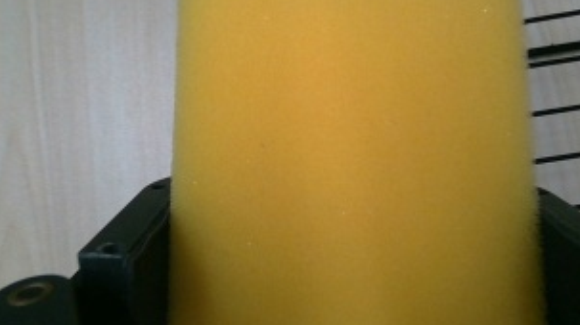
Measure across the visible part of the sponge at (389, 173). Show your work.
Actual span ≈ 6.0 cm
Opposite edges: (173, 173), (531, 173)
Span in the image = 531 − 173 = 358 px
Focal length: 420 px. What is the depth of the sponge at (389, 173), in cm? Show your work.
Distance = focal length × actual span / span in the image = 420 × 6.0 / 358 = 7.0 cm
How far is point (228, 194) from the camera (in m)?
0.068
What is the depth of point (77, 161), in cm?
18.9
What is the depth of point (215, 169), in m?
0.068
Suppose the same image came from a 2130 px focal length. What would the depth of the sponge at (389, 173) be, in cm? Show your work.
Distance = focal length × actual span / span in the image = 2130 × 6.0 / 358 = 35.7 cm
